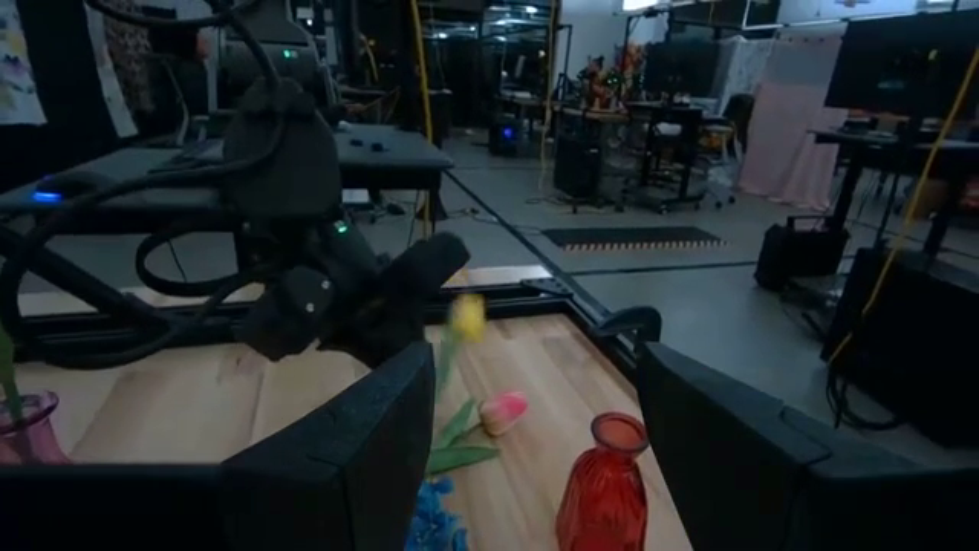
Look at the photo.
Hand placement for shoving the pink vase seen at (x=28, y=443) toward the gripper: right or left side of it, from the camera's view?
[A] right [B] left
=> B
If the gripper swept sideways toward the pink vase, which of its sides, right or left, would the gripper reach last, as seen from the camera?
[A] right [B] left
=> B
